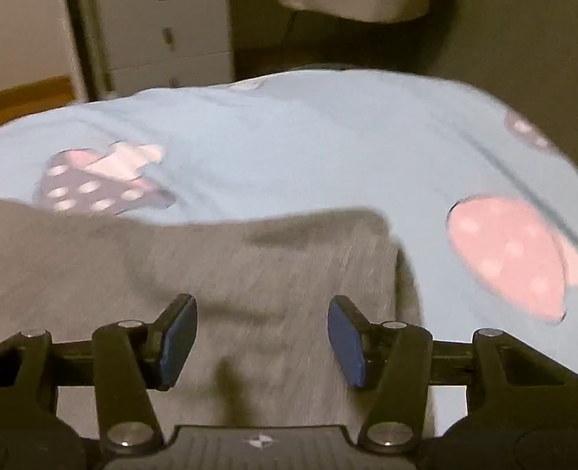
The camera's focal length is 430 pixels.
> Which has the lower depth value, the spot at (x=32, y=82) or the spot at (x=508, y=182)? Format: JSON
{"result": "spot at (x=508, y=182)"}
> Which is closer to where the photo was taken from, the spot at (x=548, y=55) or the spot at (x=132, y=130)? Format: JSON
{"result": "spot at (x=132, y=130)"}
> How much depth separates the spot at (x=453, y=396) from the spot at (x=537, y=178), in mm? Format: JSON
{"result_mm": 165}
> Find out if the spot at (x=533, y=149) is farther than 1000 millimeters from the camera
Format: JSON
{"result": false}
> If I drew a straight line from the spot at (x=537, y=178) to the spot at (x=32, y=82), how long would it be, in mm? Format: JSON
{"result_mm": 1894}
